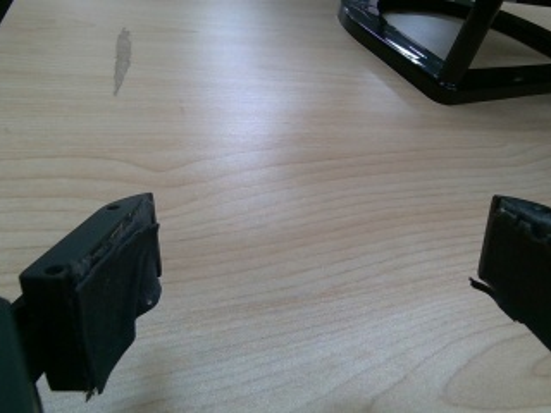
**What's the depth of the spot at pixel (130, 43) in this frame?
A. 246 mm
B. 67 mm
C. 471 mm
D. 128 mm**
A. 246 mm

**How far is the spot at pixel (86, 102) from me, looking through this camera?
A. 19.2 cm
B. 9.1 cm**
A. 19.2 cm

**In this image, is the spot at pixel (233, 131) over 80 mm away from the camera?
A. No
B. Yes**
B. Yes

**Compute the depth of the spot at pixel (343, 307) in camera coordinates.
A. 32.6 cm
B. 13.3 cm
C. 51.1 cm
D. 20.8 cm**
B. 13.3 cm

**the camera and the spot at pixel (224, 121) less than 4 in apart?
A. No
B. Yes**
A. No

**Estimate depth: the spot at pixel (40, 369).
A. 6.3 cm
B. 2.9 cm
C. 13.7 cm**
A. 6.3 cm

